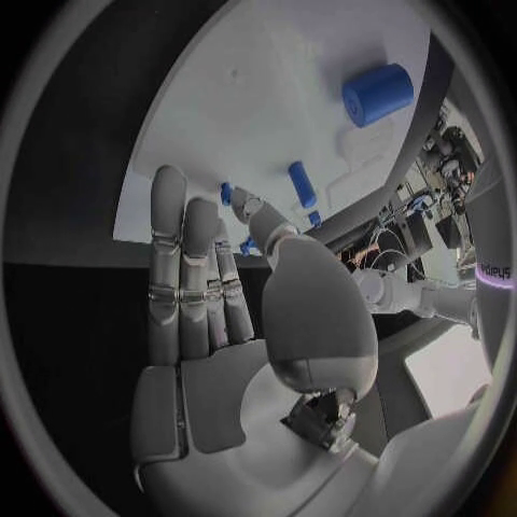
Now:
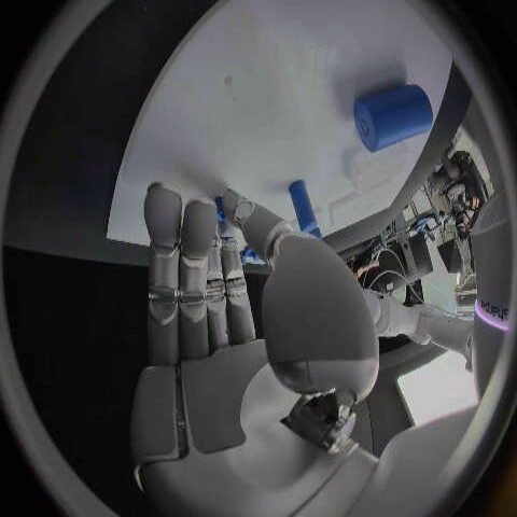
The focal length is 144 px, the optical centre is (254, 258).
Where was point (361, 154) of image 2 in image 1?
[352, 132]
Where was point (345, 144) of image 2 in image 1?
[336, 125]
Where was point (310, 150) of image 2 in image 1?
[305, 133]
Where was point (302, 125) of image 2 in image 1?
[296, 110]
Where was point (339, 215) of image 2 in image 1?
[337, 197]
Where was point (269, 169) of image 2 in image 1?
[269, 154]
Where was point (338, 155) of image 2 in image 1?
[331, 136]
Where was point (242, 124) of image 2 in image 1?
[245, 112]
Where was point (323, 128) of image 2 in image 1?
[315, 112]
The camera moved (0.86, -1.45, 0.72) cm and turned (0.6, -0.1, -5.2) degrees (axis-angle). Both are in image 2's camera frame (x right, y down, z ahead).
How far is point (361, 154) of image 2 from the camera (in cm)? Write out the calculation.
Same point in image 1: (352, 132)
Lens distortion: too large to triangulate
Depth ≈ 11.6 cm
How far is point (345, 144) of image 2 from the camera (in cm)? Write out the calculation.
Same point in image 1: (336, 125)
Lens distortion: too large to triangulate
Depth ≈ 10.6 cm
